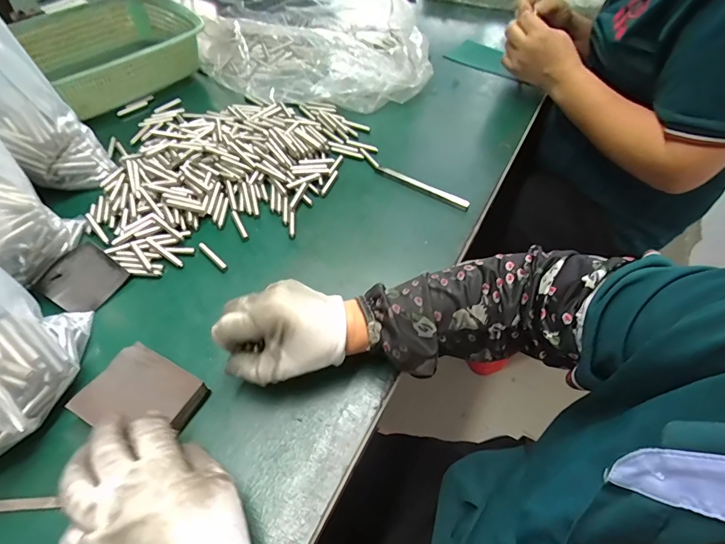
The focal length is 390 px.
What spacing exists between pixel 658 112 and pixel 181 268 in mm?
668

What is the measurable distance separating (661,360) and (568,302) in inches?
2.99

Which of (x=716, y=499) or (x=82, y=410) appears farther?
(x=82, y=410)

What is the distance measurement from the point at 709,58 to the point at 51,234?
0.77 metres

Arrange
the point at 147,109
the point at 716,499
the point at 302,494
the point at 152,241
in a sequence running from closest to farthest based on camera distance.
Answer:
the point at 716,499 < the point at 302,494 < the point at 152,241 < the point at 147,109

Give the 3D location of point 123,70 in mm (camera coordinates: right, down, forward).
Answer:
(-359, -303, 591)

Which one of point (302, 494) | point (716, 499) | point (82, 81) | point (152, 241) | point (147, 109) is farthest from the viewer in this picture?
point (147, 109)

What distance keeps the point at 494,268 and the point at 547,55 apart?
0.46 meters

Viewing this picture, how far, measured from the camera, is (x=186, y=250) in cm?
43.9

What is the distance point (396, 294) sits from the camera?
346 millimetres

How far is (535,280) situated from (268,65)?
2.102ft

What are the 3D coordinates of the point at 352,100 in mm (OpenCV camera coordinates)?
(-16, -282, 647)

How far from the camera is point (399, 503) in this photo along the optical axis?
50.2 cm

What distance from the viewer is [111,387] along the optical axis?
31.8 centimetres

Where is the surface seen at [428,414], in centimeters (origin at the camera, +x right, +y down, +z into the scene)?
(19.1, 40.9, 113.5)

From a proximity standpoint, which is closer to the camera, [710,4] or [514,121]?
[710,4]

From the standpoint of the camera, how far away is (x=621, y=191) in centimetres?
74.9

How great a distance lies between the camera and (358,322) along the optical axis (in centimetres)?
33.7

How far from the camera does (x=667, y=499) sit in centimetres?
17.9

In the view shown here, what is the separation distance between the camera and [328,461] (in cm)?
31.4

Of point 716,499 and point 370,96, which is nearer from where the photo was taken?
point 716,499

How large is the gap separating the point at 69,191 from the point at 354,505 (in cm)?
53.9

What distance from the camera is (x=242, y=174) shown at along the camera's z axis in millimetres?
513
